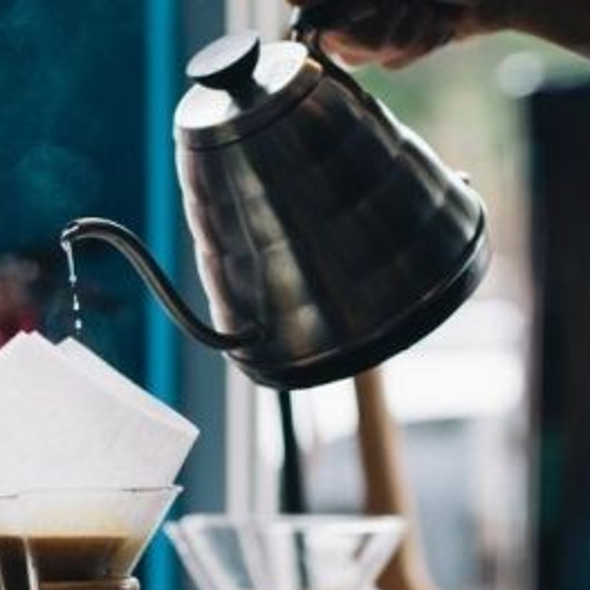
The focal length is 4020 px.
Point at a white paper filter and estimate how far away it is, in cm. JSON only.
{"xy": [45, 427], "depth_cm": 190.7}
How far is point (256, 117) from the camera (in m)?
1.978
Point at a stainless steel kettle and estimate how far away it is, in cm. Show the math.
Position in the image: (306, 216)
Edge pixels: (189, 63), (413, 342)
Size in the image = sqrt((413 - 189)^2 + (342 - 63)^2) = 358 px
Actual size: about 17.6 cm
Depth = focal length * actual size / size in the image = 4020 * 17.6 / 358 = 197.6 cm
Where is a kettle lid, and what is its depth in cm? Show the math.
Position in the image: (241, 88)
Edge pixels: (176, 124), (308, 52)
Size in the image = sqrt((308 - 176)^2 + (124 - 52)^2) = 150 px
Actual size: about 7.5 cm
Depth = focal length * actual size / size in the image = 4020 * 7.5 / 150 = 201.0 cm
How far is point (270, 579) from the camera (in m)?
2.224
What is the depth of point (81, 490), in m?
1.903
